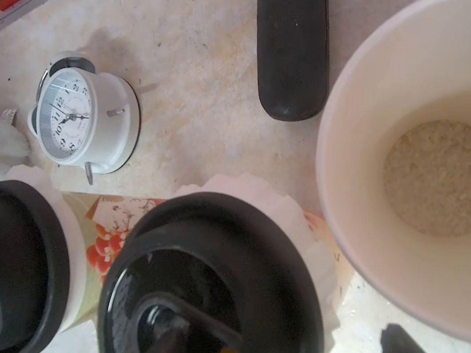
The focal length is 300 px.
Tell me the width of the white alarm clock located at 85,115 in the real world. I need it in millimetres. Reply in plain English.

I'd put it at 132 millimetres.

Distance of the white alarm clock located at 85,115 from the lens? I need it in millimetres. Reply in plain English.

341 millimetres or so.

